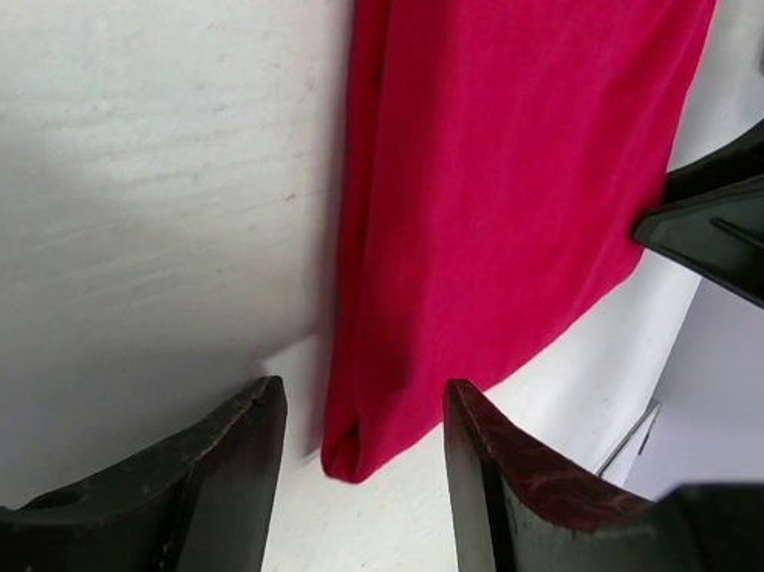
If you cut the photo in half but wanted to keep the part of the red cloth located at 523,73, which half would you keep, right or left?
=> Right
In normalised coordinates running from -1 at the left edge to +1 at the right edge, is the red cloth located at 523,73's horizontal coordinate negative or positive?
=> Positive
